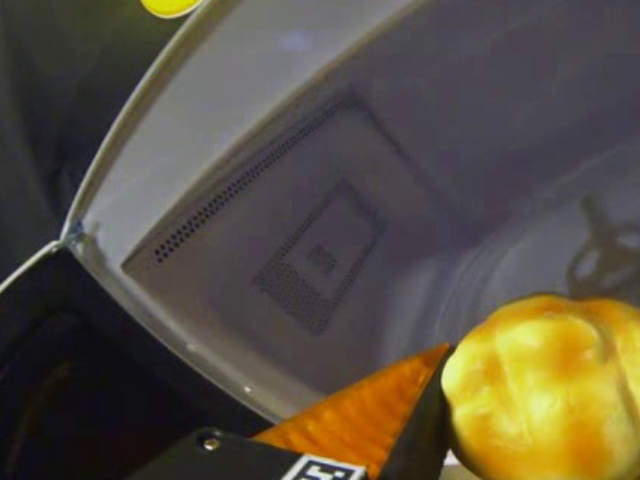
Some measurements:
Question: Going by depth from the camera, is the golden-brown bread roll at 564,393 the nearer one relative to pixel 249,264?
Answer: yes

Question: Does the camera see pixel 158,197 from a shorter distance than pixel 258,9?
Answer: no

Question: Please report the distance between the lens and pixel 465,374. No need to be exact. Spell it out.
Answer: one hundred eighteen millimetres

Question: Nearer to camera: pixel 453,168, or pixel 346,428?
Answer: pixel 346,428

